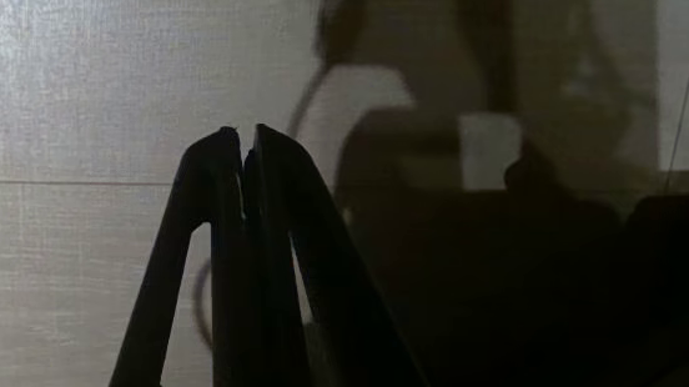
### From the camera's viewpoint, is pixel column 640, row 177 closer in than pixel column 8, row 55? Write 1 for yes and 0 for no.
0

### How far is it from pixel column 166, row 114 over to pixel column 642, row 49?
11.4 inches

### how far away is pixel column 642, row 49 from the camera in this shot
21.1 inches

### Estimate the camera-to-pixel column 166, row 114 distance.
19.5 inches

